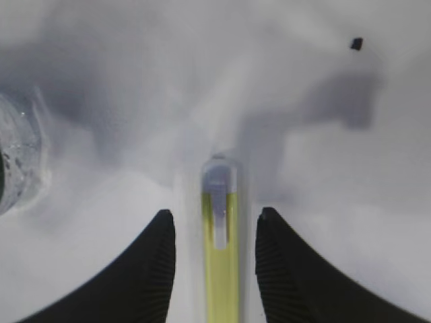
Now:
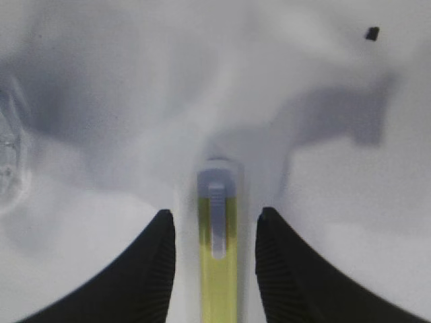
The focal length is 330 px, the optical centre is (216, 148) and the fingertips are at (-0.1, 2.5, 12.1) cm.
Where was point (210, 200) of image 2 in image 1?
[212, 195]
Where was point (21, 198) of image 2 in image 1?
[42, 194]
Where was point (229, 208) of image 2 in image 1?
[229, 203]
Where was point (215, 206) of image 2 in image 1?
[216, 201]
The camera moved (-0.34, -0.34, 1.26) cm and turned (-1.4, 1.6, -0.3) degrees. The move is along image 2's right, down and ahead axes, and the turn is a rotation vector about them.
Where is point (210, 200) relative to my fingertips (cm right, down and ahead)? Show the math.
Same point in image 1: (212, 195)
Lens distortion: small
With the camera's turn undone = (212, 195) rotated by (1.4, -1.6, 0.3) degrees = (203, 187)
Shift in y = 187 − 200 = -13 px
Pixels from centre = 187 − 148 = 39 px
Depth = (focal length × move down − pixels from centre × move ahead) / shift = (330 × (-0.34) − 39 × 1.26) / (-13) = (-112.2 − 49.14) / (-13) = -161.34 / (-13) = 12.4 cm
Right of the camera = (x − centre x) × depth / focal length = (210 − 216) × 12.4 / 330 = -0.2 cm
Down from the camera = (y − centre y) × depth / focal length = (200 − 148) × 12.4 / 330 = 2.0 cm
From the fingertips = (right, down, depth) − fingertips = (-0.2, 2.0, 12.4) − (-0.1, 2.5, 12.1) = (-0.1, -0.5, 0.3) cm
Between the fingers? maybe
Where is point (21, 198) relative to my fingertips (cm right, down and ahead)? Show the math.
Same point in image 1: (42, 194)
Lens distortion: small, but the shift is too small to rely on once the turn is undone
Depth by eye ≈ 14.2 cm
Right of the camera = (x − centre x) × depth / focal length = (21 − 216) × 14.2 / 330 = -8.4 cm
Down from the camera = (y − centre y) × depth / focal length = (198 − 148) × 14.2 / 330 = 2.2 cm
From the fingertips = (right, down, depth) − fingertips = (-8.4, 2.2, 14.2) − (-0.1, 2.5, 12.1) = (-8.3, -0.3, 2.1) cm
Between the fingers? no
